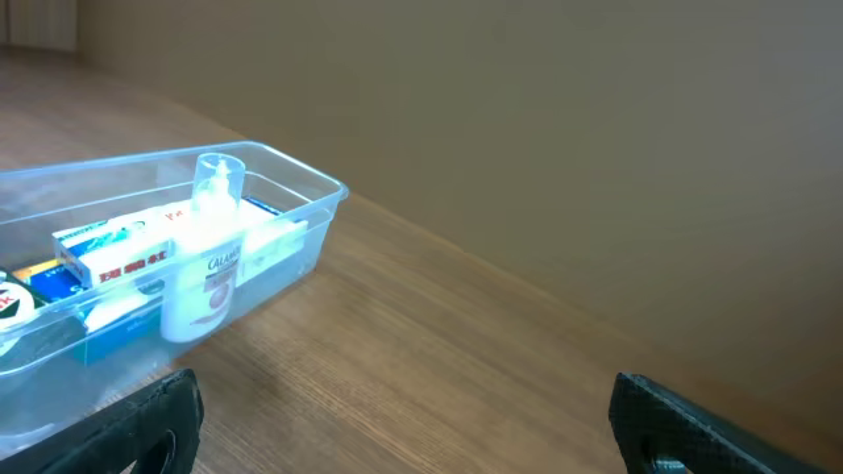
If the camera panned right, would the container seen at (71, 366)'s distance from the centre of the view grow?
Yes.

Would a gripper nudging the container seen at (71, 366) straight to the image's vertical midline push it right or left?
Right.

